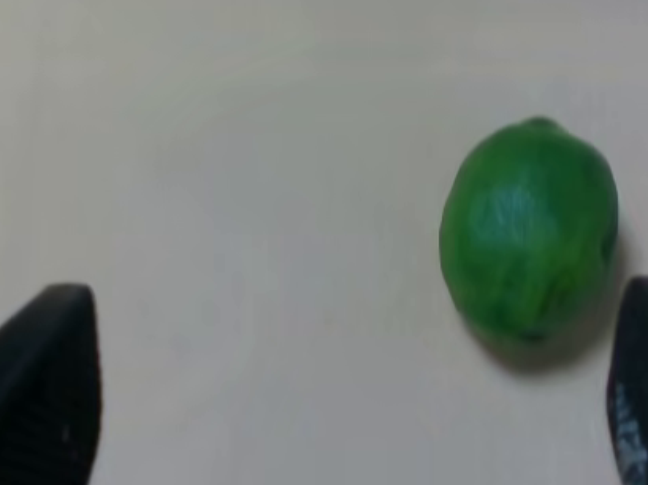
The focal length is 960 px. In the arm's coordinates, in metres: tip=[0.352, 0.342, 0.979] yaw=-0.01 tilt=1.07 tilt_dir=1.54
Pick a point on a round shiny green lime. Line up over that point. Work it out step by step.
Round shiny green lime: pixel (529, 232)
Where the gripper would land: below the picture
Offset right in the picture ≈ 0.071 m
Offset up in the picture ≈ 0.111 m
Picture right, in the arm's axes = (cos(yaw), sin(yaw)) = (cos(-0.01), sin(-0.01)) = (1.000, -0.010)
Picture up, in the arm's axes = (-sin(yaw), cos(yaw)) = (0.010, 1.000)
Move = offset right × picture right + offset up × picture up = 0.071 × (1.000, -0.010) + 0.111 × (0.010, 1.000) = (0.072, 0.110) m
New position = tip + move = (0.352, 0.342) + (0.072, 0.110) = (0.424, 0.452) m
Length of the move = √(0.072² + 0.110²) = 0.131 m
Already lined up (within 0.02 m)? 0.131 ≥ 0.02, so no
